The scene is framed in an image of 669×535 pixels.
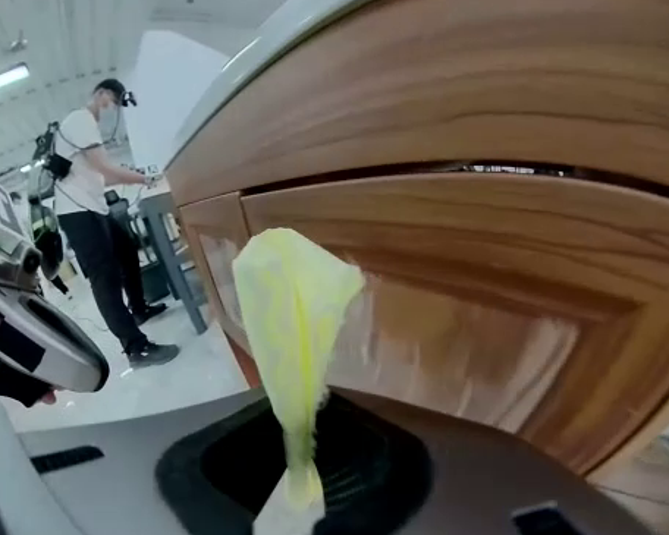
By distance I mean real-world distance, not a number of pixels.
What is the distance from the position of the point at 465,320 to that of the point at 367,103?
0.345 ft

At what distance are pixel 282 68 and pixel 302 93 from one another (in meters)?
0.022

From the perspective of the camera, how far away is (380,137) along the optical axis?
0.277ft

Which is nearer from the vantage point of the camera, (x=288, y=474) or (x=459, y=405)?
(x=288, y=474)

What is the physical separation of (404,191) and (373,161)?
19 mm

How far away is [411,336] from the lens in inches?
4.95

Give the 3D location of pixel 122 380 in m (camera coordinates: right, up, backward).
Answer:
(-1.035, -0.566, -0.731)

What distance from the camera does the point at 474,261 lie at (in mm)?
82

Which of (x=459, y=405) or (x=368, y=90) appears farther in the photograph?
(x=459, y=405)

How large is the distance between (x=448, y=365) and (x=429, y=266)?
6.3 cm

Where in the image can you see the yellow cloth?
(288, 323)

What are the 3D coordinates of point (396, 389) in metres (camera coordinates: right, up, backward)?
(0.048, -0.090, -0.152)

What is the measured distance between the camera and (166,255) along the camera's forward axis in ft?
2.925

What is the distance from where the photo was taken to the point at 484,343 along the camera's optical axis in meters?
0.096

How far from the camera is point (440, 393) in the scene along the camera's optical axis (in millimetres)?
125

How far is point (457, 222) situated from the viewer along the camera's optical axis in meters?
0.080

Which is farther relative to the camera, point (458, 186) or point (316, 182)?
point (316, 182)

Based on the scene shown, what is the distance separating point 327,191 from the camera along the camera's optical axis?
0.374ft
